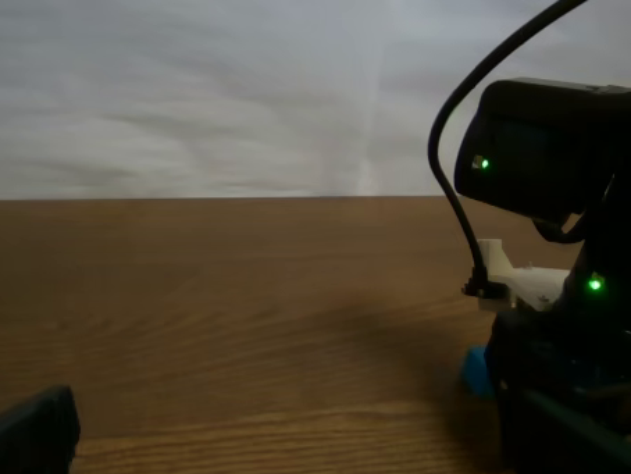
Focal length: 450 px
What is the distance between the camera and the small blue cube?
352 mm, roughly.
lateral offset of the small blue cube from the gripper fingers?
About 140 mm to the right.
